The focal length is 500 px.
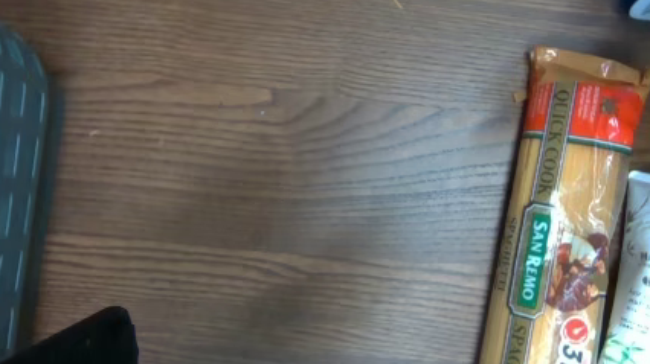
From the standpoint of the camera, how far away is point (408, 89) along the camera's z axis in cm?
38.2

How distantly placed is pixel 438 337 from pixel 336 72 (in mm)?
219

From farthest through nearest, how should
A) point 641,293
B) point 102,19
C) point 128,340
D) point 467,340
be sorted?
point 102,19 → point 467,340 → point 641,293 → point 128,340

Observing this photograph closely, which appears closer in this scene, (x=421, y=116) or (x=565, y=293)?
(x=565, y=293)

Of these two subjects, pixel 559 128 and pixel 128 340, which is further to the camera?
pixel 559 128

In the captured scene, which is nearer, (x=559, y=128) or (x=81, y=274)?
(x=559, y=128)

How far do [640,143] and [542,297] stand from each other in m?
0.16

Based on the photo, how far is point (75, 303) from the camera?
0.39m

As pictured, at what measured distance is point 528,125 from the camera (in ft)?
1.18

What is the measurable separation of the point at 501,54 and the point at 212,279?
28.3cm

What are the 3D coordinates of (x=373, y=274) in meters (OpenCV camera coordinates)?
(0.038, 0.070, 0.378)

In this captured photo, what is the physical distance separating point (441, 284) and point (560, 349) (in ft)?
0.31

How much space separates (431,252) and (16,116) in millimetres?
299

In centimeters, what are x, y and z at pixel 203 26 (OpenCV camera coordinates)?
(-9.2, -12.1, 39.5)

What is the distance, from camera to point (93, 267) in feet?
1.29

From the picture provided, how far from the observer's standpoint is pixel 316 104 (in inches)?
15.21

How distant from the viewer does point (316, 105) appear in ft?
1.27

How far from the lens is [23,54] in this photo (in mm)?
361

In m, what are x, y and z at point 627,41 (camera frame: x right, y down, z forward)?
(0.248, -0.115, 0.372)

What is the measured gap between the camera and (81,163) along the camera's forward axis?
1.301ft

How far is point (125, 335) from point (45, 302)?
34.4cm

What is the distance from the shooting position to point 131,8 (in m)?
0.40

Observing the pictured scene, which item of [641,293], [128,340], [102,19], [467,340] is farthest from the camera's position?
[102,19]
